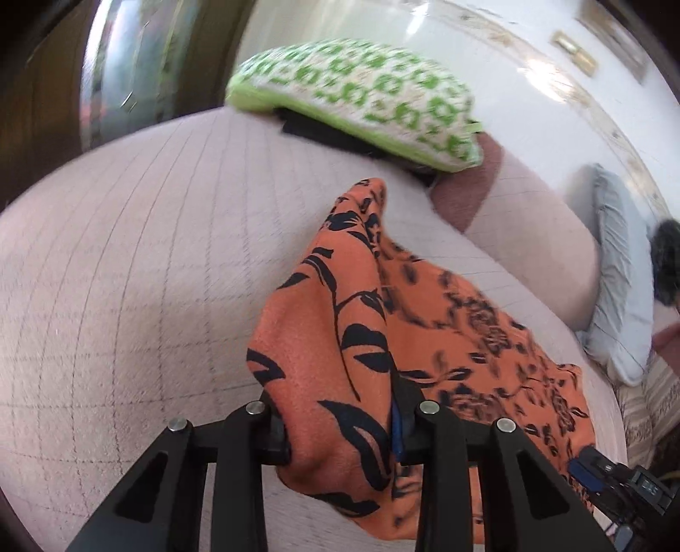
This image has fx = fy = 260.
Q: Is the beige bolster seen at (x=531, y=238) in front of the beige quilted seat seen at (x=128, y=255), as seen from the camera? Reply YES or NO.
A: NO
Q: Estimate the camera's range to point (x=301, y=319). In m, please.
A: Roughly 0.094 metres from the viewpoint.
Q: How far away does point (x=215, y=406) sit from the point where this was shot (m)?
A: It's about 0.139 metres away.
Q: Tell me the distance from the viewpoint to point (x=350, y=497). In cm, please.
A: Point (x=350, y=497) sits about 7.1 centimetres away.
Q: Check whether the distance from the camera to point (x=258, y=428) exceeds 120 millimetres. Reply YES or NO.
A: NO
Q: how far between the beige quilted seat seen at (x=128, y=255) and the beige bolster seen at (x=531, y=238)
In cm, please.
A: 70.5 centimetres
